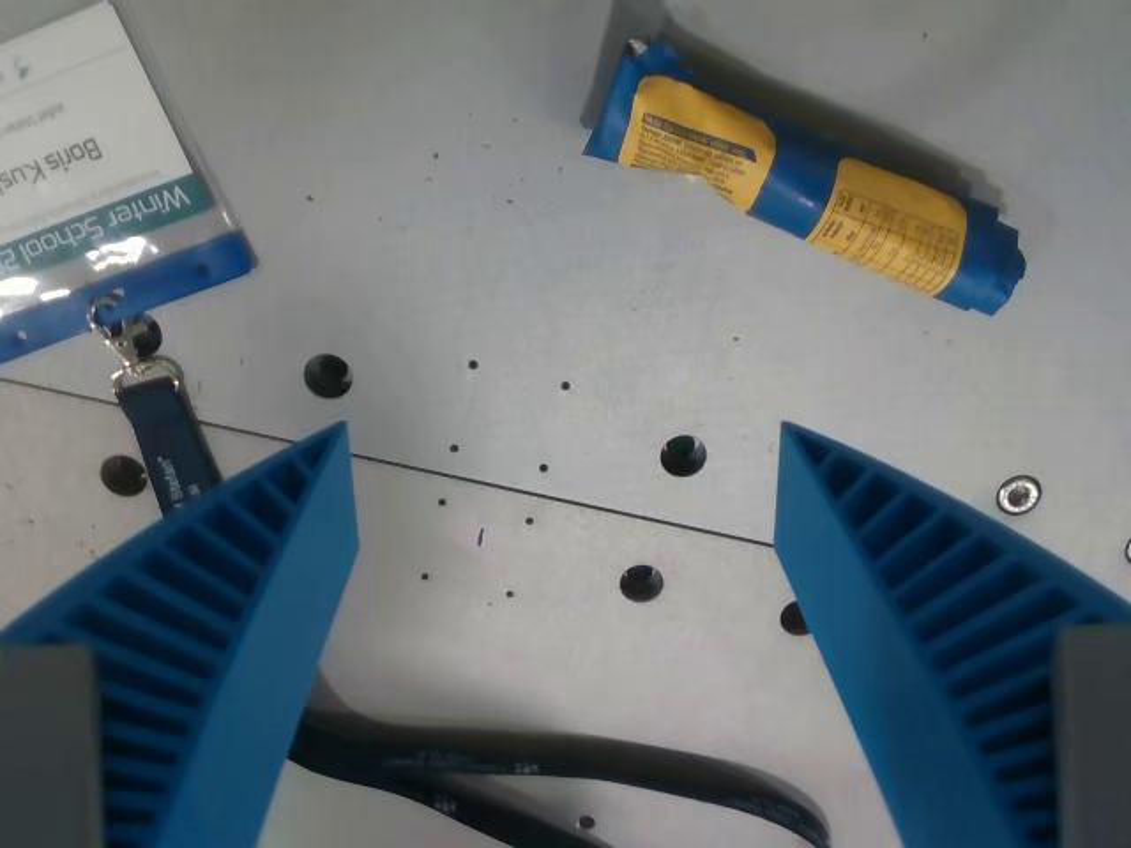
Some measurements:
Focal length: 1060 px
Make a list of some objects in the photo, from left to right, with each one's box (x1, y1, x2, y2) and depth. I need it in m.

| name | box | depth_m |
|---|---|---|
| name badge with lanyard | [87, 293, 223, 514] | 0.410 |
| blue cylindrical roll | [585, 44, 1025, 314] | 0.348 |
| small metal washer | [997, 475, 1043, 516] | 0.434 |

